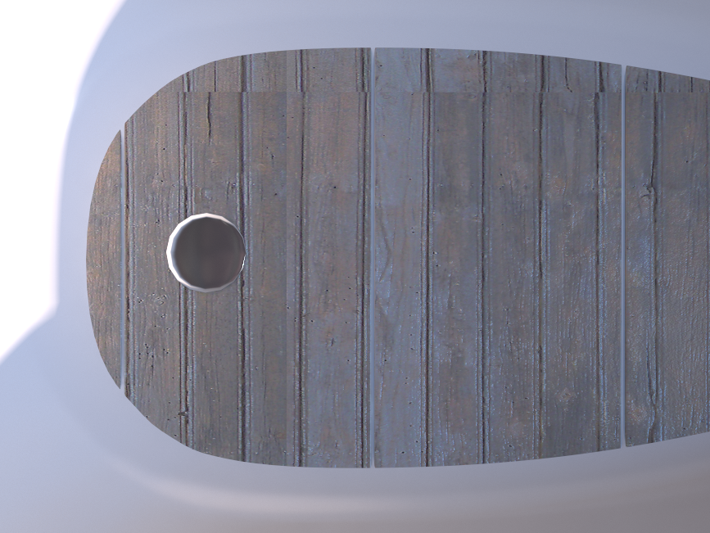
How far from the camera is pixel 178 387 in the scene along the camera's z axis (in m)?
1.14

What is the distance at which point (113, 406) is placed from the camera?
3.72ft

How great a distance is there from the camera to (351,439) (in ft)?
3.70

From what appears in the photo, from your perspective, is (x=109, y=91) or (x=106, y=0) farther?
(x=109, y=91)

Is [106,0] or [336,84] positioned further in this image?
[336,84]

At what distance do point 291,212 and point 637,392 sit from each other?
1.99 feet

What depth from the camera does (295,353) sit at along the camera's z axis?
1133 millimetres

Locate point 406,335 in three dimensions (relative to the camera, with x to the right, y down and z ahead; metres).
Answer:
(0.08, 0.11, 1.13)

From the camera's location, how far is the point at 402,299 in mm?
1128

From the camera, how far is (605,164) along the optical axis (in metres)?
1.12

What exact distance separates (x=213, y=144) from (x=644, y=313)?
72 cm

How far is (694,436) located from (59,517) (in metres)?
0.94

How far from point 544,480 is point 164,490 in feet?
1.90

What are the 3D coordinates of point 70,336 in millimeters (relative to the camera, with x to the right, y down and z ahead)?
(-437, 109, 1134)

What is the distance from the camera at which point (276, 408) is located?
1.13 m

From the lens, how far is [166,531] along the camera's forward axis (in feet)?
3.43

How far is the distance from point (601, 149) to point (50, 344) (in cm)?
90

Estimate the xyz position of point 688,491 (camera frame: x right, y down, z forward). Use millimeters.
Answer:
(497, 336, 1064)

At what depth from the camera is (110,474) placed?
1.09m

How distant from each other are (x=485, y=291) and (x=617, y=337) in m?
0.22
